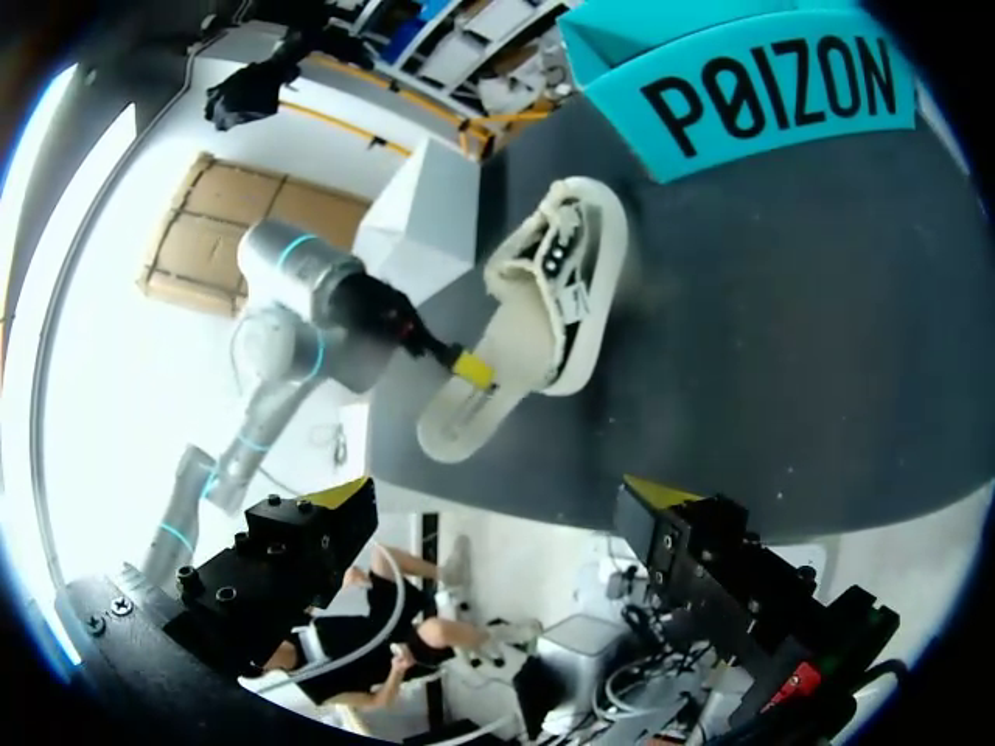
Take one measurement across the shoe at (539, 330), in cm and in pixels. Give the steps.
True span ≈ 11.8 cm
Opposite edges: (495, 311), (599, 356)
Apparent span = √((599 − 495)² + (356 − 311)²) = 113 px
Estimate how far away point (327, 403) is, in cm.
144.2
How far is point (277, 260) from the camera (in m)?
0.307
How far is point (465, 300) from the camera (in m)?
0.554
